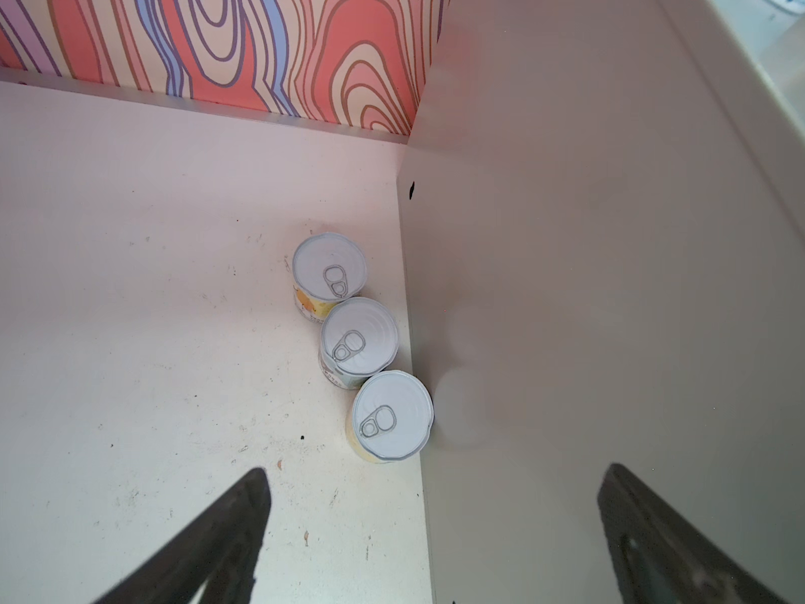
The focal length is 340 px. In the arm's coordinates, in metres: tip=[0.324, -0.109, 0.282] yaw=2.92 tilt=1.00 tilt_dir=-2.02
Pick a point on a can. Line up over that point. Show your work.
Can: at (327, 258)
Where the gripper would land: (336, 491)
Offset right in the image ~ -0.040 m
Offset up in the image ~ 0.198 m
Image right, in the arm's axes = (cos(yaw), sin(yaw)) = (cos(2.92), sin(2.92)) = (-0.976, 0.220)
Image up, in the arm's axes = (-sin(yaw), cos(yaw)) = (-0.220, -0.976)
Move = offset right * image right + offset up * image up = -0.040 * (-0.976, 0.220) + 0.198 * (-0.220, -0.976) = (-0.005, -0.202) m
Goal = tip + move = (0.324, -0.109) + (-0.005, -0.202) = (0.319, -0.311) m
Length of the move = sqrt((-0.005)**2 + (-0.202)**2) = 0.202 m
Already lined up (within 0.02 m)? 0.202 >= 0.02, so no
